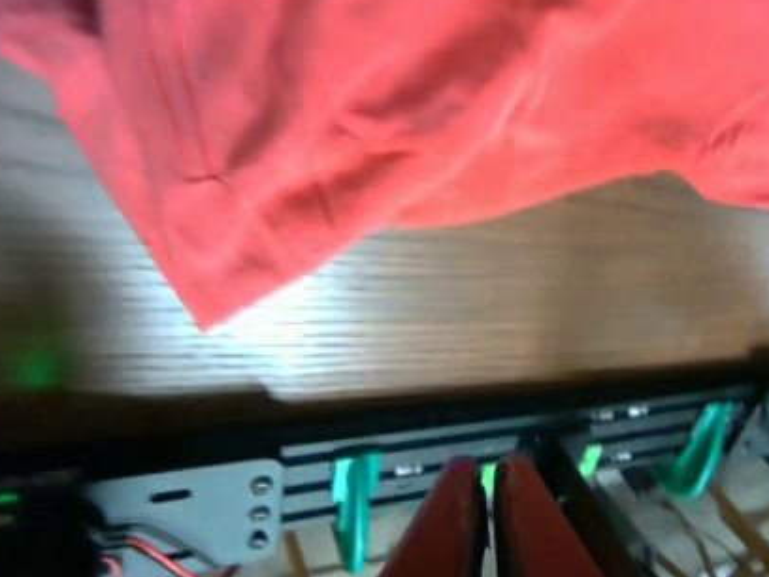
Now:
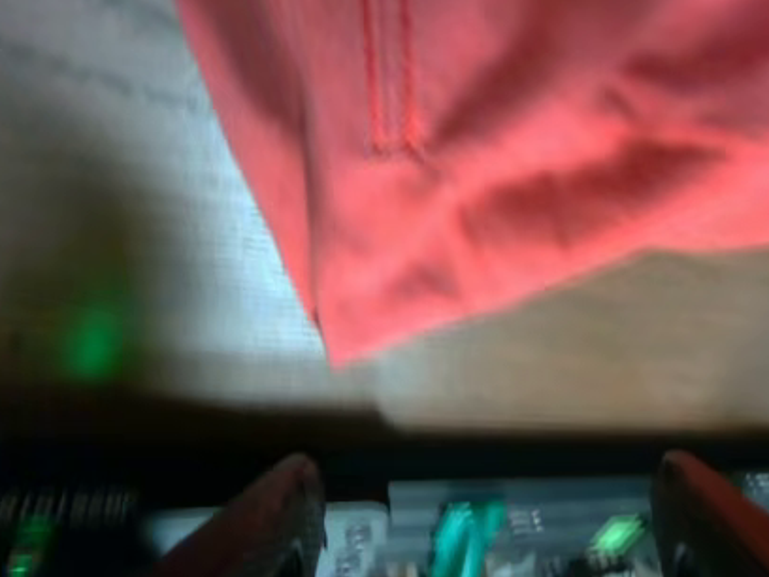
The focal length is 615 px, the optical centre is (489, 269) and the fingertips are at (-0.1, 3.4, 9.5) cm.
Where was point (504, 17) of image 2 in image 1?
[256, 93]
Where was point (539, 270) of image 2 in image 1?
[323, 246]
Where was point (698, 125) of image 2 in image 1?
[395, 138]
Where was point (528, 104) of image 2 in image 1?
[280, 140]
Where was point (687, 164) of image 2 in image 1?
[393, 163]
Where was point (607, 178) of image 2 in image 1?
[353, 177]
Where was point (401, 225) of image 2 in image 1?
[224, 224]
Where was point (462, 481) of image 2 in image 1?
[341, 440]
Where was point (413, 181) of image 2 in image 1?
[220, 195]
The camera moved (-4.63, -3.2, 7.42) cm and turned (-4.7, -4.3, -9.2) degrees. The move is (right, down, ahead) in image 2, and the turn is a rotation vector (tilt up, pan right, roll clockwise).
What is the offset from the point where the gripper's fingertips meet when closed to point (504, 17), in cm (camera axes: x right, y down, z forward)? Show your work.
Same point in image 1: (256, 93)
Lens distortion: small
Without the rotation = (256, 93) rotated by (4.7, 4.3, 9.2) degrees = (336, 10)
Disparity in x = 336 - 504 = -168 px
Pixels from centre = 336 - 489 = -153 px
Depth = (focal length × move right - pixels from centre × move ahead) / disparity = (615 × (-4.63) - (-153) × 7.42) / (-168) = (-2847.45 - (-1135.26)) / (-168) = -1712.19 / (-168) = 10.2 cm
Right of the camera = (x - centre x) × depth / focal length = (504 - 489) × 10.2 / 615 = 0.2 cm
Down from the camera = (y - centre y) × depth / focal length = (17 - 269) × 10.2 / 615 = -4.2 cm
From the fingertips = (right, down, depth) - fingertips = (0.2, -4.2, 10.2) - (-0.1, 3.4, 9.5) = (0.3, -7.6, 0.7) cm
Between the fingers? no
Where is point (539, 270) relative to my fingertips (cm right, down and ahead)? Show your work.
Same point in image 1: (323, 246)
Lens distortion: small
Without the rotation = (323, 246) rotated by (4.7, 4.3, 9.2) degrees = (380, 174)
Disparity in x = 380 - 539 = -159 px
Pixels from centre = 380 - 489 = -109 px
Depth = (focal length × move right - pixels from centre × move ahead) / disparity = (615 × (-4.63) - (-109) × 7.42) / (-159) = (-2847.45 - (-808.78)) / (-159) = -2038.67 / (-159) = 12.8 cm
Right of the camera = (x - centre x) × depth / focal length = (539 - 489) × 12.8 / 615 = 1.0 cm
Down from the camera = (y - centre y) × depth / focal length = (270 - 269) × 12.8 / 615 = 0.0 cm
From the fingertips = (right, down, depth) - fingertips = (1.0, 0.0, 12.8) - (-0.1, 3.4, 9.5) = (1.1, -3.4, 3.3) cm
Between the fingers? no
